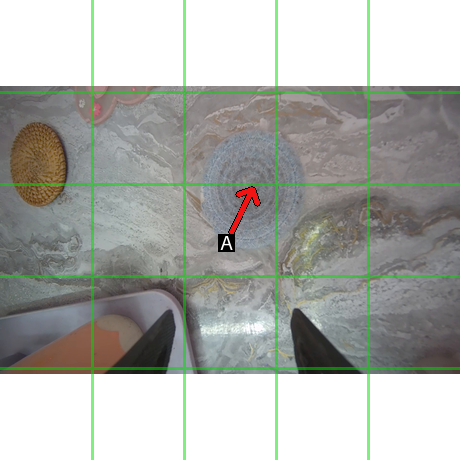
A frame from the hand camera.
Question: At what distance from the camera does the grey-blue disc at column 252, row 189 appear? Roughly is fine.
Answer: approximately 165 millimetres

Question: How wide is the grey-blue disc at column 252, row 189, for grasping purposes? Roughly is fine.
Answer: approximately 103 millimetres

